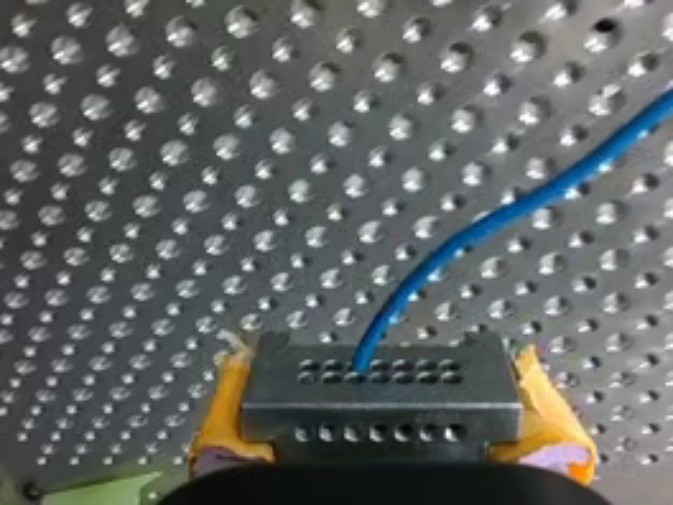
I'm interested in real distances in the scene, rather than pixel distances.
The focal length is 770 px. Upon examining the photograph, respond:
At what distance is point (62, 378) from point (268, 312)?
11.9 cm

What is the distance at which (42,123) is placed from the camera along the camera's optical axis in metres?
0.267

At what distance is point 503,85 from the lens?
22.6cm

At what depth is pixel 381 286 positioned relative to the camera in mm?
284

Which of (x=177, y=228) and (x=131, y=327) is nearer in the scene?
(x=177, y=228)

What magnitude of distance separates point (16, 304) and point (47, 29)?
136 mm

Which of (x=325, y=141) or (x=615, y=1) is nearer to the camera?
(x=615, y=1)

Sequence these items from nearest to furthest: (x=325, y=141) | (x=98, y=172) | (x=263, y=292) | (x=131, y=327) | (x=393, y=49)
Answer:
(x=393, y=49) < (x=325, y=141) < (x=98, y=172) < (x=263, y=292) < (x=131, y=327)

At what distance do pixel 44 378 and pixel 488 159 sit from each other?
23.7 centimetres

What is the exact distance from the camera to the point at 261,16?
0.743 ft

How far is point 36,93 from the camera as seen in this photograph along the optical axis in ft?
0.852

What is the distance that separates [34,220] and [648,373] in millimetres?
240

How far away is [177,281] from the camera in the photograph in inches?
11.96

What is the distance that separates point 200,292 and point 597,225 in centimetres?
15.3

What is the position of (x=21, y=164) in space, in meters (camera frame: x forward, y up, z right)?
(0.281, 0.031, -0.112)

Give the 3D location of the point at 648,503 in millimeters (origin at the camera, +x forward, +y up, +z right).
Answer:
(337, -112, 140)

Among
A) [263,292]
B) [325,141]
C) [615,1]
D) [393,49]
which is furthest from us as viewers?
[263,292]

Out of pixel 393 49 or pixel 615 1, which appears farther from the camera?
pixel 393 49

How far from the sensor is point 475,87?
22.7cm

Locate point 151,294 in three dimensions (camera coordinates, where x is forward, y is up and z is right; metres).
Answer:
(0.312, -0.017, -0.074)

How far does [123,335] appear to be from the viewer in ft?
1.090

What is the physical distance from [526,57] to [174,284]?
161 mm

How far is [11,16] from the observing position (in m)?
0.243
